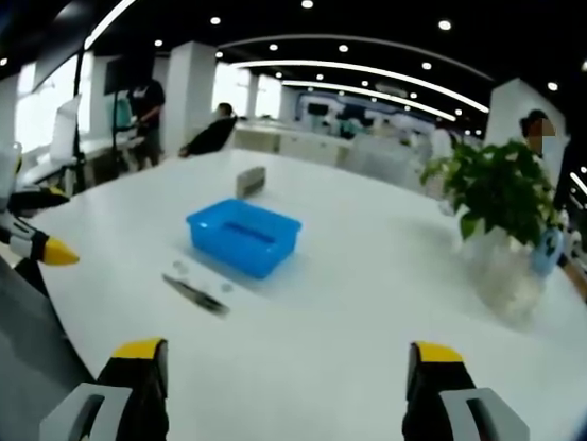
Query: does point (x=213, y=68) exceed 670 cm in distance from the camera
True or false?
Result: False
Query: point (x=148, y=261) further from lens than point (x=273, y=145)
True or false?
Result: False
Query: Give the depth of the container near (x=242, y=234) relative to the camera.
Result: Roughly 42.1 cm
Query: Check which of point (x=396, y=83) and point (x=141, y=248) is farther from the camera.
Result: Point (x=396, y=83)
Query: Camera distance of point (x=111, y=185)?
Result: Roughly 58.5 cm
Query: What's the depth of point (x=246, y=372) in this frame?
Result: Roughly 18.9 cm
